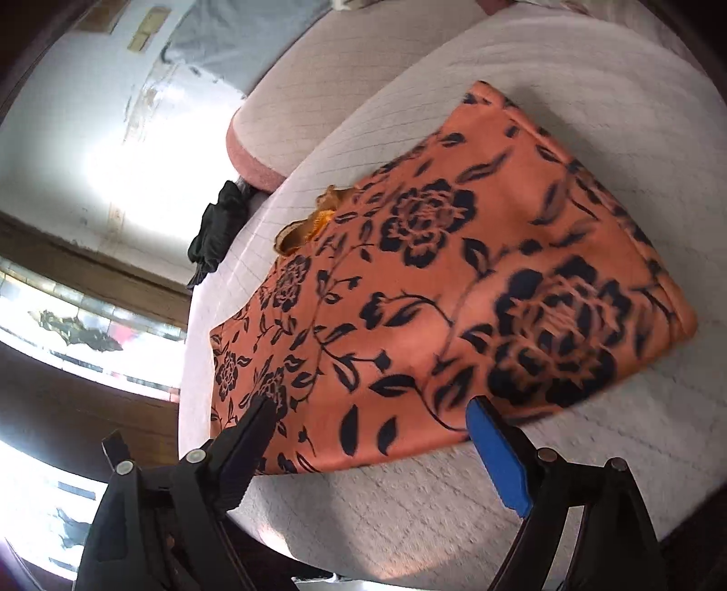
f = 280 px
How far into the scene is the spot at (375, 237), counting from the camera?
A) 31.0 centimetres B) 14.7 centimetres C) 45.1 centimetres D) 21.3 centimetres
D
Between the spot at (388, 378) and the spot at (519, 337), how far is it?
A) 7.7 centimetres B) 11.5 centimetres
A
The spot at (248, 343) — depth?
A) 60.5 centimetres B) 18.5 centimetres C) 33.4 centimetres D) 109.5 centimetres
C
Between the spot at (347, 483) and the spot at (519, 337), which is further from where the shot was taken?
A) the spot at (347, 483) B) the spot at (519, 337)
A
Camera distance of the spot at (352, 401)?
A) 2.1 centimetres B) 8.5 centimetres C) 17.2 centimetres D) 4.2 centimetres
C
